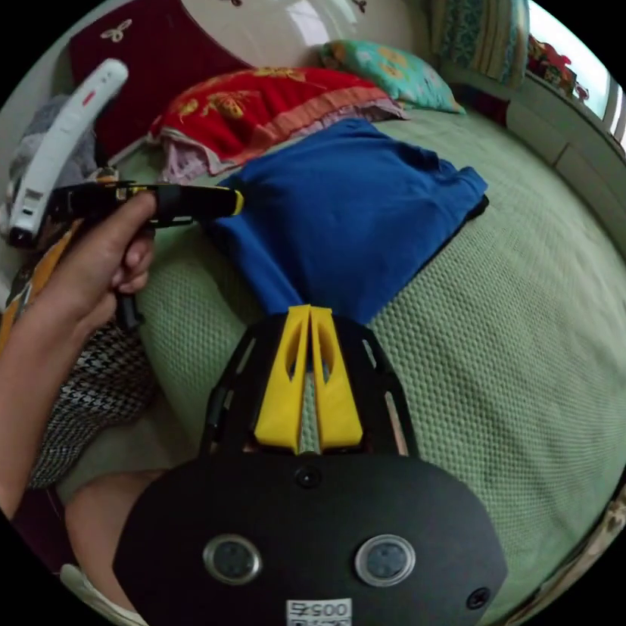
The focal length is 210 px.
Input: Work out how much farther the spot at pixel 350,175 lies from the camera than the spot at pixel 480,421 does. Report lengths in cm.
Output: ~8.5 cm
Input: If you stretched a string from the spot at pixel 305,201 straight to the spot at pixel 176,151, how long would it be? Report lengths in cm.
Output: ~33.4 cm
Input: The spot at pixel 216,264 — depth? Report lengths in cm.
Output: ~24.0 cm
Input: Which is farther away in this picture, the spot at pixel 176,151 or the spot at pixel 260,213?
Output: The spot at pixel 176,151
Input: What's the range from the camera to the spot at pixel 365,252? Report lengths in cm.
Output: ~20.3 cm
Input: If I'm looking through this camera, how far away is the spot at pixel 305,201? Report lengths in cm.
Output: ~21.9 cm
